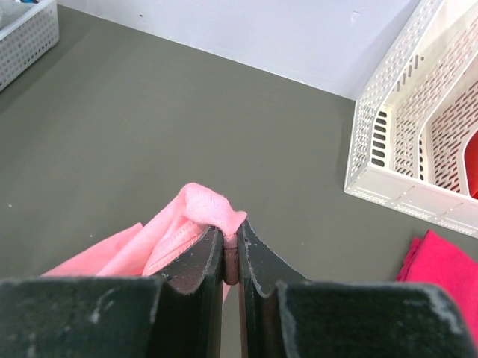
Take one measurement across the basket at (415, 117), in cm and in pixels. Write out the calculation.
True size ≈ 33.9 cm
Edge pixels: (411, 17), (411, 215)
Size in the image = 215 - 17 = 198 px
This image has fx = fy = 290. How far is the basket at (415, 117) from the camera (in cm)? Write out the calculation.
Depth = focal length · true size / size in the image = 290 · 33.9 / 198 = 49.7 cm
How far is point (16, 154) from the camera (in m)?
0.471
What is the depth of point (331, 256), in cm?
45.8
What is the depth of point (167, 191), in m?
0.476
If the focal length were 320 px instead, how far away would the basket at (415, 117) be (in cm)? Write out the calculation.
Depth = focal length · true size / size in the image = 320 · 33.9 / 198 = 54.8 cm
